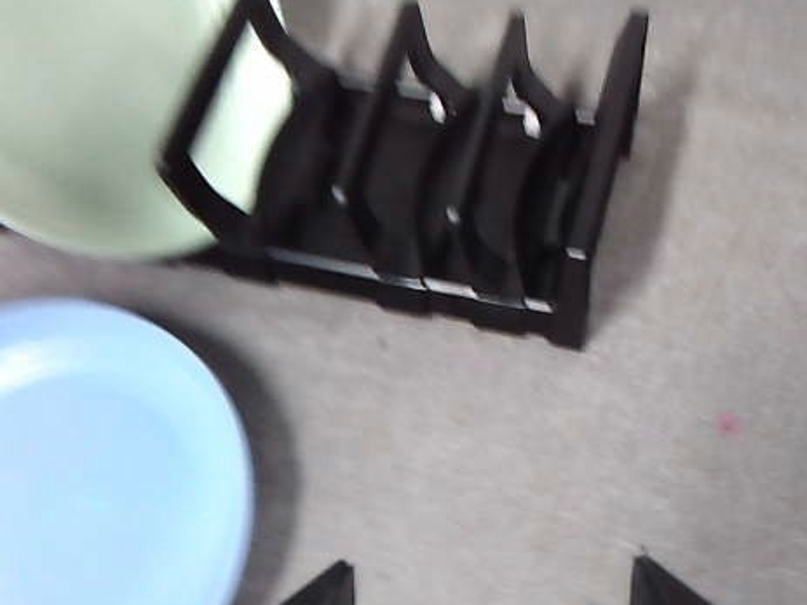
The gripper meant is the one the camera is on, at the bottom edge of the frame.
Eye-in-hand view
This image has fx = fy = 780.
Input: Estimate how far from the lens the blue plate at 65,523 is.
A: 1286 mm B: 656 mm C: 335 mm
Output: C
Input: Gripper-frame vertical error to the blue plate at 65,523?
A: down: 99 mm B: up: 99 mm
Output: A
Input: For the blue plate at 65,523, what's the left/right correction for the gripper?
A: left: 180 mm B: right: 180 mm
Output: A
